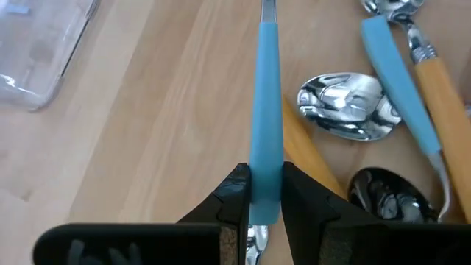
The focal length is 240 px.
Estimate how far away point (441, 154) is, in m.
0.124
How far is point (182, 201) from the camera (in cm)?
17.0
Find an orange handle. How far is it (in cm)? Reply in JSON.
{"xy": [299, 148], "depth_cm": 15.1}
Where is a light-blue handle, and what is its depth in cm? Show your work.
Pixel: (266, 161)
Edges: (266, 23), (266, 224)
Span in pixels = 224 - 23 = 201 px
True span ≈ 8.7 cm
Distance from the camera = focal length × true span / span in pixels = 240 × 8.7 / 201 = 10.4 cm
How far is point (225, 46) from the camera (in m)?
0.187
